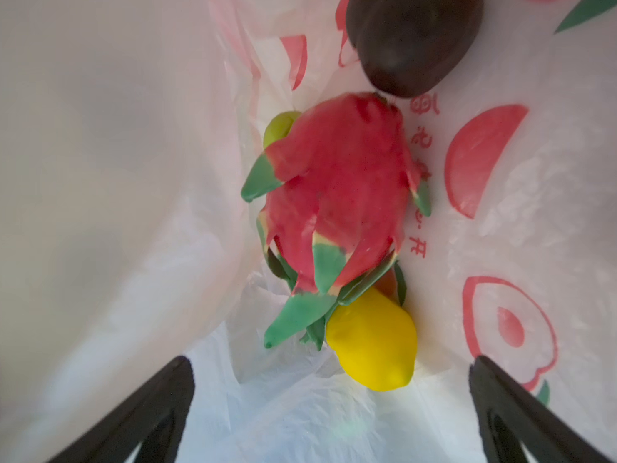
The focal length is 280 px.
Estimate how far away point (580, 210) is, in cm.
11.6
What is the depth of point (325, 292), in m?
0.16
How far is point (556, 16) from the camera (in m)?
0.11
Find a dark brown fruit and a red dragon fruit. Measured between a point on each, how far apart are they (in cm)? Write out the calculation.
Dark brown fruit: pixel (415, 11), depth ≈ 12.0 cm
Red dragon fruit: pixel (337, 175), depth ≈ 14.5 cm
Difference in the image plane ≈ 7.0 cm
Depth difference = 14.5 - 12.0 = 2.5 cm
Distance = √(difference in the image plane² + depth difference²) = √(7.0² + 2.5²) = 7.4 cm
